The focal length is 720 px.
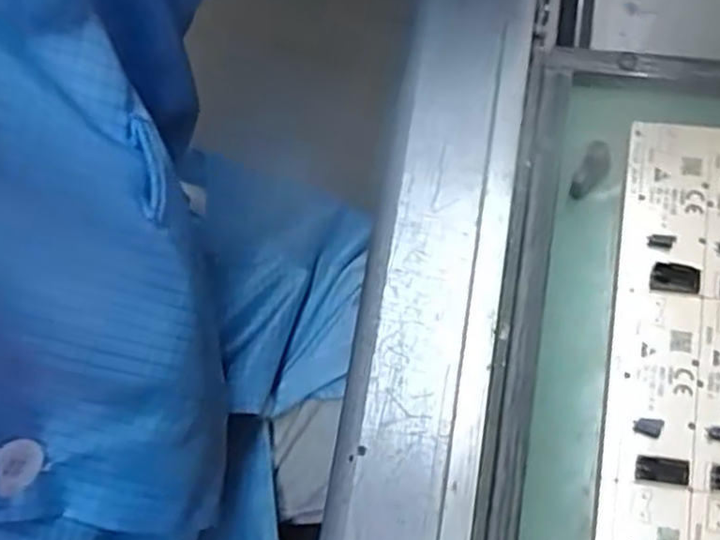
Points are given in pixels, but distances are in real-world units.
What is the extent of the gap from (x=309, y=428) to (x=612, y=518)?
0.913 feet

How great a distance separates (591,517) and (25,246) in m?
0.191

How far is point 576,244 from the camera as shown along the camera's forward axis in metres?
0.250

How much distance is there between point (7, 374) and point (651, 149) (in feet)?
0.745

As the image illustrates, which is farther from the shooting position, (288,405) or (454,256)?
(288,405)

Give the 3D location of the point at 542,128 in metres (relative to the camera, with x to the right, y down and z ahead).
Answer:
(0.068, -0.051, 0.256)

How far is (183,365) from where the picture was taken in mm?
283

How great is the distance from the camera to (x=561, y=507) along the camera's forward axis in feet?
0.737

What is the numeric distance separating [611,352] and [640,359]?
0.033 feet

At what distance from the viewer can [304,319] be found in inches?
19.09

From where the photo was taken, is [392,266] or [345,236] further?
[345,236]

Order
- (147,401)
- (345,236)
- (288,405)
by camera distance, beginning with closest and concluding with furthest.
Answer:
1. (147,401)
2. (288,405)
3. (345,236)

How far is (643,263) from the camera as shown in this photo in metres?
0.239

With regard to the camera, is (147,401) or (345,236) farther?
(345,236)

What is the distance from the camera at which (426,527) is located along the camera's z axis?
0.738 feet

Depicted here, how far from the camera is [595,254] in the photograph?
247 millimetres

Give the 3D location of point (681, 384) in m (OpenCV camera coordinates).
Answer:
(0.109, 0.039, 0.226)

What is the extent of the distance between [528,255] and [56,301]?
0.151m

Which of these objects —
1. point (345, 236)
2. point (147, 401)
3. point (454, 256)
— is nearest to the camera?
point (454, 256)

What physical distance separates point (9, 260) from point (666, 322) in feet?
0.672

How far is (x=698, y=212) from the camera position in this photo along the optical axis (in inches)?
9.48

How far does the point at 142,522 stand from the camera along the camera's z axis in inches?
11.89

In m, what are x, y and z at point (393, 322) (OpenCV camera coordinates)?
(0.013, 0.018, 0.246)
